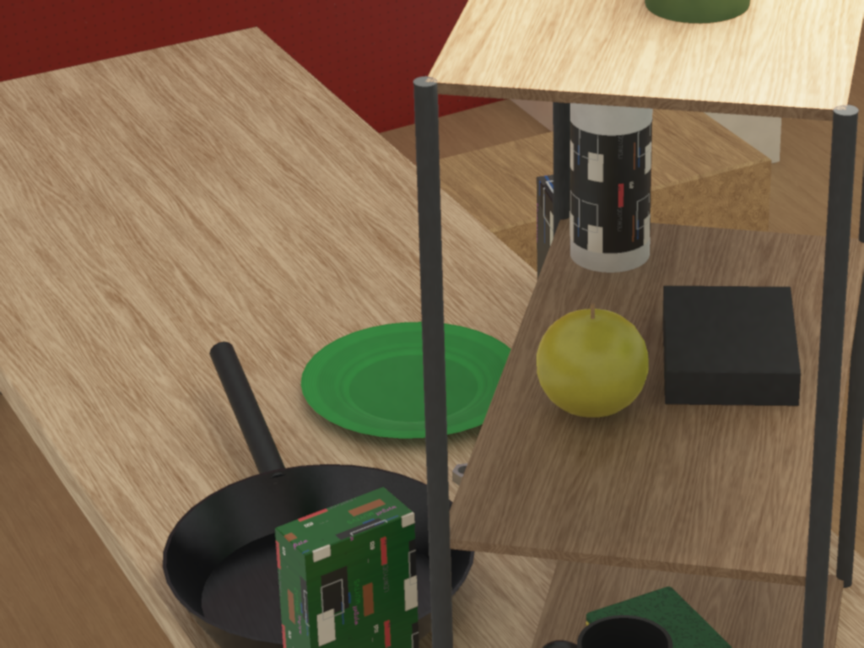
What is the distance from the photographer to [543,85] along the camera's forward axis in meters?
1.312

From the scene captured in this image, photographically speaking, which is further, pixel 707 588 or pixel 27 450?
pixel 27 450

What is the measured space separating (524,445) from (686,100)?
1.087ft

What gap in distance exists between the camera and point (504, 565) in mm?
1957

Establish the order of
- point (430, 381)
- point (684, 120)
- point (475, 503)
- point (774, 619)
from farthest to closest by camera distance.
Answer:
point (684, 120) > point (774, 619) > point (475, 503) > point (430, 381)

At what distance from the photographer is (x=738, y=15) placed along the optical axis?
1.384 metres

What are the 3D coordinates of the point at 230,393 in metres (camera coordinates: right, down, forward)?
(-0.168, 0.058, 2.079)

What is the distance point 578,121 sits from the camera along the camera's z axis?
1698 mm

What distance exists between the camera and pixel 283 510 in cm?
200.1

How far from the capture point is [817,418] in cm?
136.6

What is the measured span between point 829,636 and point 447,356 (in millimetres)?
511

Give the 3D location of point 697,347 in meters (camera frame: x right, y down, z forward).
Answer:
(0.171, 0.015, 1.601)

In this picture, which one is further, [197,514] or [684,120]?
[684,120]

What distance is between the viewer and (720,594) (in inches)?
75.02

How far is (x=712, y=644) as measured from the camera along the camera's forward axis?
1787 mm

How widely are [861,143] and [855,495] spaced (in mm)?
2655

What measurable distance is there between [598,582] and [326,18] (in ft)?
8.477
